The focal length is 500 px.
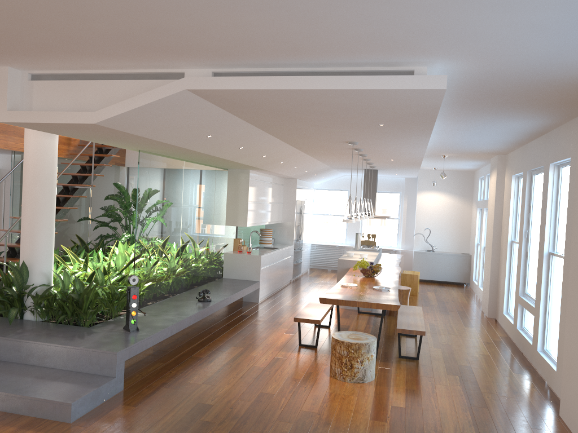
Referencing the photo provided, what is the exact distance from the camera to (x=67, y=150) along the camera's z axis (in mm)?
8071

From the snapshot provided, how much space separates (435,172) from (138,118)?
31.3 ft

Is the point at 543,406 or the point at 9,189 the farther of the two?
the point at 9,189

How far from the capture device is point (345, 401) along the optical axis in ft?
14.6

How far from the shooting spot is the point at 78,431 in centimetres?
366

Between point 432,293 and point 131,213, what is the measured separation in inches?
244

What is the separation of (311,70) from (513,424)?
3306 mm

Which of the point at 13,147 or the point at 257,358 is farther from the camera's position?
the point at 13,147

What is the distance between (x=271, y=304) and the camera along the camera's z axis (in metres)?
8.46

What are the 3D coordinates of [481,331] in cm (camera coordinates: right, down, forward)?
(281, 169, 732)

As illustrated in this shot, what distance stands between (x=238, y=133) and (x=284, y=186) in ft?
18.6

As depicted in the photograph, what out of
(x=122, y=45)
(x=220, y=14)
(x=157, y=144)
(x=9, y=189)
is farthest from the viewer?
(x=9, y=189)

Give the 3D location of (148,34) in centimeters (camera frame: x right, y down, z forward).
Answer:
(-84, -109, 299)

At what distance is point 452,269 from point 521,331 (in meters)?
5.24

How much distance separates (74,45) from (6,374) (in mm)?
2846

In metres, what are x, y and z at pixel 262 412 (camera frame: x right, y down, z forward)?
(-0.22, 1.62, 4.13)

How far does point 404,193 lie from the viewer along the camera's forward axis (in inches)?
506

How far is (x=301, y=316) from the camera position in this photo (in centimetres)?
600

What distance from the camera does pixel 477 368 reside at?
5.60m

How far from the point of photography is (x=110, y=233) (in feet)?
31.5

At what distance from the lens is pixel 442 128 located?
5.89 meters

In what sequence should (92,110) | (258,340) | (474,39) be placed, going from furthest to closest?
1. (258,340)
2. (92,110)
3. (474,39)

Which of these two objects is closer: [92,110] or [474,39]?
[474,39]
